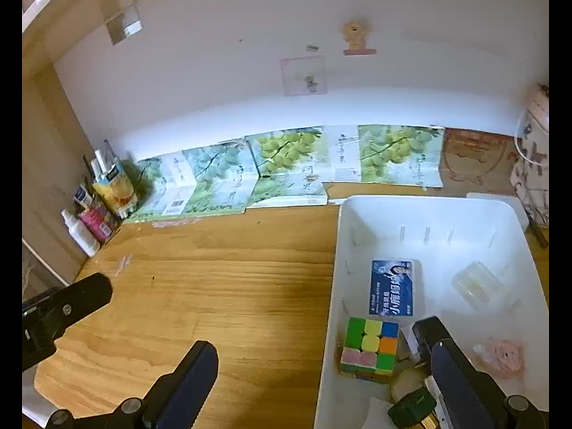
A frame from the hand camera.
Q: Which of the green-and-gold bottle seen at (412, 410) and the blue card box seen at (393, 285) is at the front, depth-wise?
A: green-and-gold bottle
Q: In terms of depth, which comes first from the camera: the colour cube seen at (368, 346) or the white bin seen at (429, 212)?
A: colour cube
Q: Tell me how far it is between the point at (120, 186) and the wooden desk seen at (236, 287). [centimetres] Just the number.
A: 40.2
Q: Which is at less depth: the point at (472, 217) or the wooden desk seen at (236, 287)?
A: point at (472, 217)
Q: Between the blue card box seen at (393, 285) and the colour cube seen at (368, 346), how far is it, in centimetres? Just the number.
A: 9.3
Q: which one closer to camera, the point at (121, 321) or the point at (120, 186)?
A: point at (121, 321)
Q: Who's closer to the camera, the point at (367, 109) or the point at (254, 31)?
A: point at (254, 31)
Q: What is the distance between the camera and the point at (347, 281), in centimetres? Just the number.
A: 36.9
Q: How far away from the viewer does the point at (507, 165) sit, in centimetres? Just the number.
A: 45.4
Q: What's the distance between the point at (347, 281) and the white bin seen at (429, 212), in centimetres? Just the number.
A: 14.8
